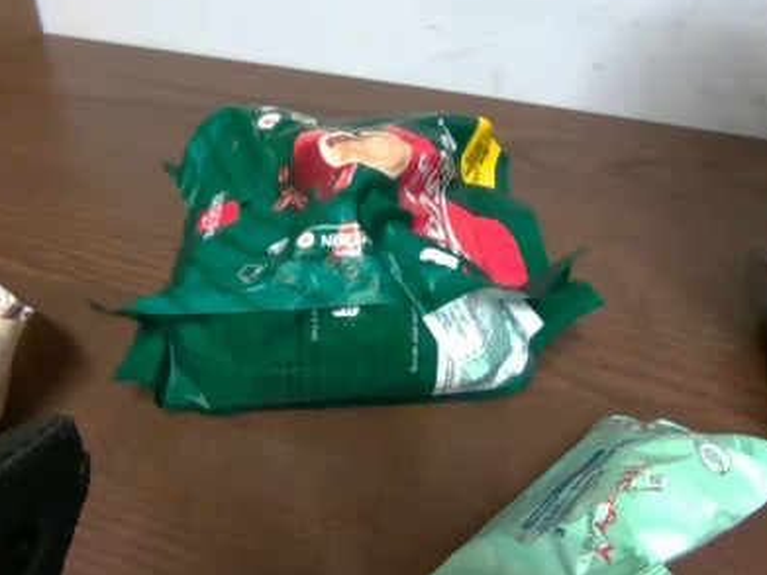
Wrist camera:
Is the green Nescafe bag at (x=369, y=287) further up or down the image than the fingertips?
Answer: The green Nescafe bag at (x=369, y=287) is further up in the image.
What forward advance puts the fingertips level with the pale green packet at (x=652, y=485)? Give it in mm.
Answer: That'd be 84 mm.
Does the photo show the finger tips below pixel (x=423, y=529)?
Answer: No.
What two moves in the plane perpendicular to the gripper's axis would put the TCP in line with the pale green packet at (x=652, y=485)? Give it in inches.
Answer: Go 3.5 in to the right and 4.0 in down.
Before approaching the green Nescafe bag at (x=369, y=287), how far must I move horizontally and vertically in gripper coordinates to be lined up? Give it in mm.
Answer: The in-plane displacement from the gripper axis to the green Nescafe bag at (x=369, y=287) amounts to 10 mm to the left and 72 mm down.
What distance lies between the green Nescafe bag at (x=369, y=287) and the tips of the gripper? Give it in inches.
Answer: About 7.1 in straight-line.
